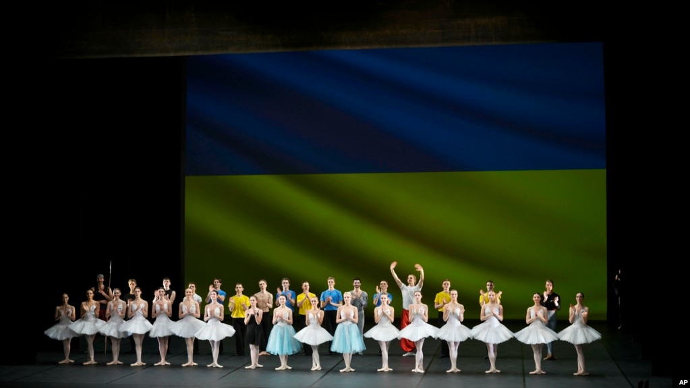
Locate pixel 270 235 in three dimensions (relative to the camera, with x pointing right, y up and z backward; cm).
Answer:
(-189, -107, -2172)

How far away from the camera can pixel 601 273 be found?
67.2 feet

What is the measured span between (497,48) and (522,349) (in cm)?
813

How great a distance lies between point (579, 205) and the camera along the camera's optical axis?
20.7 m

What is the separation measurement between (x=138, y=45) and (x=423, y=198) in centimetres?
987

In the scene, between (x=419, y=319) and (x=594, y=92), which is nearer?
(x=419, y=319)

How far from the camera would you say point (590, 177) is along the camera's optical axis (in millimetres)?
20672

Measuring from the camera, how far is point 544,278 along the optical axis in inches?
818

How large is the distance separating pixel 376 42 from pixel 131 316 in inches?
265

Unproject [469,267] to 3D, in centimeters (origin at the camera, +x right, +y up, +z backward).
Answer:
(308, -182, -2102)

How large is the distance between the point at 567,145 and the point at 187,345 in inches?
429

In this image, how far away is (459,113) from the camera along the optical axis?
21438 millimetres

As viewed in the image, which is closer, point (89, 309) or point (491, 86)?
point (89, 309)

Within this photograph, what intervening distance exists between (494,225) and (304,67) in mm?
6311

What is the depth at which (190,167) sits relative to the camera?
22094 millimetres

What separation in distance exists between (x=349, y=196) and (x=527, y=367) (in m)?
8.34

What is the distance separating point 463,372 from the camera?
1377cm

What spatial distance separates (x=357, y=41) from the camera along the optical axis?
12.7 m

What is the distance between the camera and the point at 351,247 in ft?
70.3

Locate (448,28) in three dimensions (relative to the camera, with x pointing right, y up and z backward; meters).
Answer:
(1.51, 2.43, -12.46)
